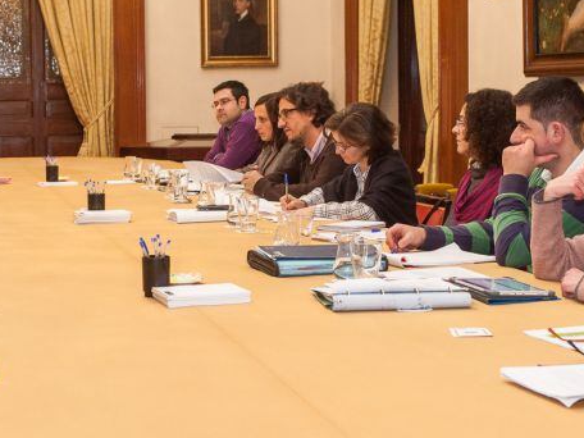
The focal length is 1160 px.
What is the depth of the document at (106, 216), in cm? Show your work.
Endpoints: (74, 217), (131, 215)
True span ≈ 24.8 cm
Span in pixels = √((131 - 74)² + (217 - 215)²) = 57 px
Depth = focal length × true span / span in pixels = 1160 × 24.8 / 57 = 504.7 cm
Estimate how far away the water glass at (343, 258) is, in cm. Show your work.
Endpoints: (345, 232), (343, 279)
True span ≈ 13.4 cm
Span in pixels = √((345 - 343)² + (279 - 232)²) = 47 px
Depth = focal length × true span / span in pixels = 1160 × 13.4 / 47 = 330.7 cm
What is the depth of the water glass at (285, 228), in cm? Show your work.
Endpoints: (287, 211), (287, 245)
True span ≈ 11.7 cm
Span in pixels = 245 - 211 = 34 px
Depth = focal length × true span / span in pixels = 1160 × 11.7 / 34 = 399.2 cm
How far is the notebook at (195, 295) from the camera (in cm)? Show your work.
Endpoints: (154, 298), (250, 291)
True span ≈ 25.0 cm
Span in pixels = √((250 - 154)² + (298 - 291)²) = 96 px
Depth = focal length × true span / span in pixels = 1160 × 25.0 / 96 = 302.1 cm
